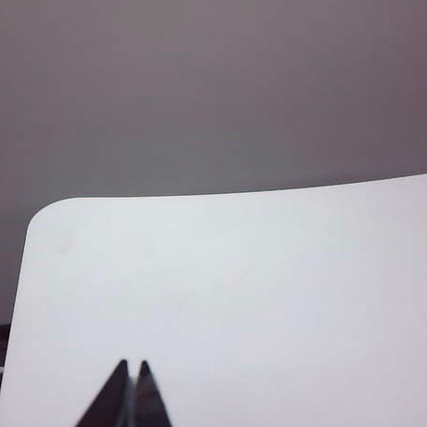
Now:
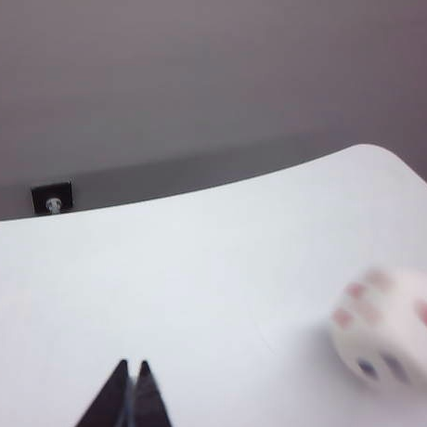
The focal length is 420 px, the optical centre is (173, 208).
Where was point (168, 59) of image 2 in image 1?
[304, 73]
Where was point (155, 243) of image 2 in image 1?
[293, 230]
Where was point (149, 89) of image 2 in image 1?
[282, 105]
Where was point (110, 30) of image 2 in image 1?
[247, 41]
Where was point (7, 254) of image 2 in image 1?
[135, 225]
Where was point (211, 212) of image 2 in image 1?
[359, 205]
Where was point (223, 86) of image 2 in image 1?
[363, 104]
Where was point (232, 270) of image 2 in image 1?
[391, 265]
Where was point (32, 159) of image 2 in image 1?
[158, 175]
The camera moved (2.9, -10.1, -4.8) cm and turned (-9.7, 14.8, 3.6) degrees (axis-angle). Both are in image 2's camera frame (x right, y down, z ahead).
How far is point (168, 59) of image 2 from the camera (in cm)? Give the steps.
Match in image 1: (304, 73)
Lens distortion: small
Without the rotation = (304, 73) rotated by (9.7, -14.8, -3.6) degrees = (185, -8)
Shift in y = -8 - 59 = -67 px
Pixels from centre = -8 - 208 = -216 px
Depth = (focal length * move down - pixels from centre * move ahead) / shift = (420 * (-10.1) - (-216) * (-4.8)) / (-67) = (-4242 - 1036.8) / (-67) = -5278.8 / (-67) = 78.8 cm
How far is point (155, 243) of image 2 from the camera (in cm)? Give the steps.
Match in image 1: (293, 230)
Lens distortion: small
Without the rotation = (293, 230) rotated by (9.7, -14.8, -3.6) degrees = (181, 155)
Shift in y = 155 - 243 = -88 px
Pixels from centre = 155 - 208 = -53 px
Depth = (focal length * move down - pixels from centre * move ahead) / shift = (420 * (-10.1) - (-53) * (-4.8)) / (-88) = (-4242 - 254.4) / (-88) = -4496.4 / (-88) = 51.1 cm
